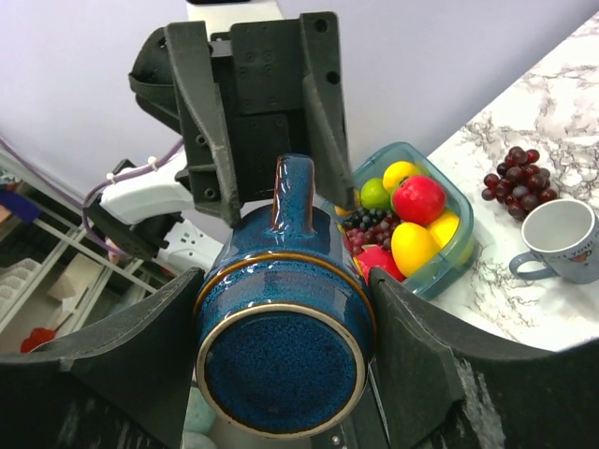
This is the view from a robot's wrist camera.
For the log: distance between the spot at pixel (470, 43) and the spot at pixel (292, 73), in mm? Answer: It comes to 660 millimetres.
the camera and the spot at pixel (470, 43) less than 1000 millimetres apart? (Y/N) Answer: Y
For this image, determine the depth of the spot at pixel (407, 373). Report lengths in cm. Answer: 8.9 centimetres, roughly.
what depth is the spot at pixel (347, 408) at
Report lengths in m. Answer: I'd say 0.111 metres.
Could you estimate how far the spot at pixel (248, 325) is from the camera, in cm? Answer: Approximately 10.1 centimetres.
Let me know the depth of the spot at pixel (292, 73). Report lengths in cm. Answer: Roughly 20.5 centimetres.
